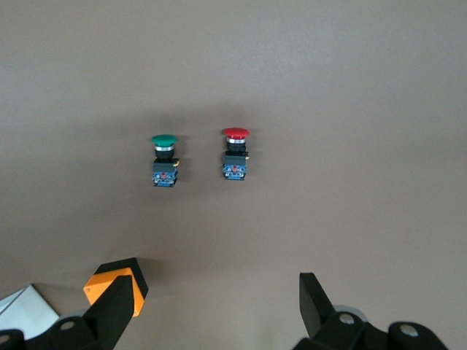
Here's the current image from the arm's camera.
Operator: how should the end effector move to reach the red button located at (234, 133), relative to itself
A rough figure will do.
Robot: Right: 1 cm, then up: 9 cm, then forward: 28 cm
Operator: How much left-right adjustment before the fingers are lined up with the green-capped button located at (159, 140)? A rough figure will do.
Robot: Left: 10 cm
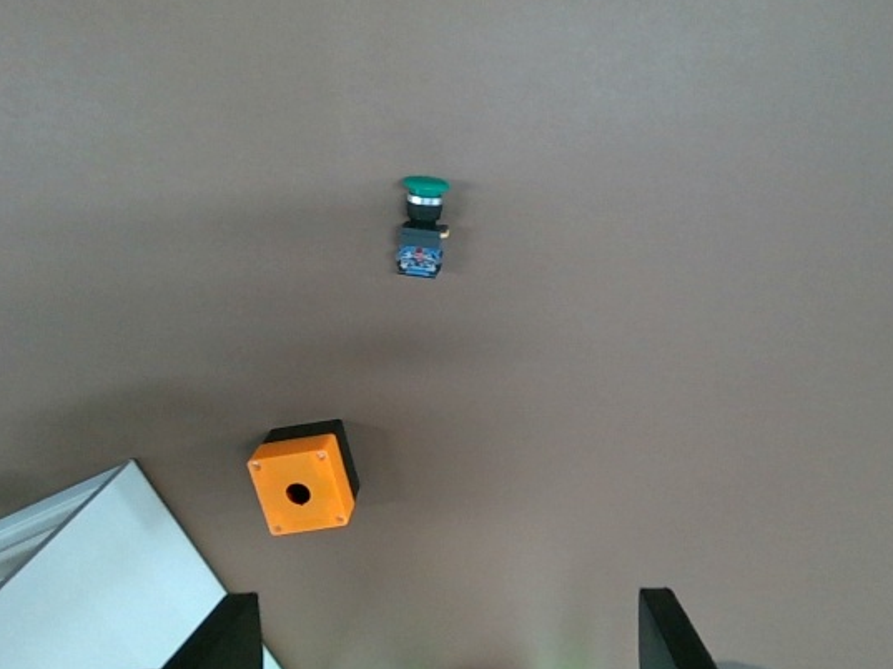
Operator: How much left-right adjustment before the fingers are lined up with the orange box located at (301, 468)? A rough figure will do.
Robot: Left: 15 cm
